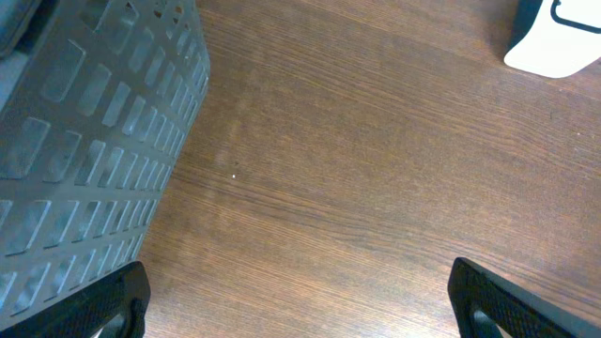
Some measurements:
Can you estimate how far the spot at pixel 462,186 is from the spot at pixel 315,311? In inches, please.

9.2 in.

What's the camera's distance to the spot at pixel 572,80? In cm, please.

40.7 cm.

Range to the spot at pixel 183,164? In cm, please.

36.3 cm.

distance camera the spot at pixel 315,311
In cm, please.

34.9 cm.

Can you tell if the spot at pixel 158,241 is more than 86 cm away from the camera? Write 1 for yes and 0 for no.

0

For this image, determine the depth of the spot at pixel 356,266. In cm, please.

35.8 cm.

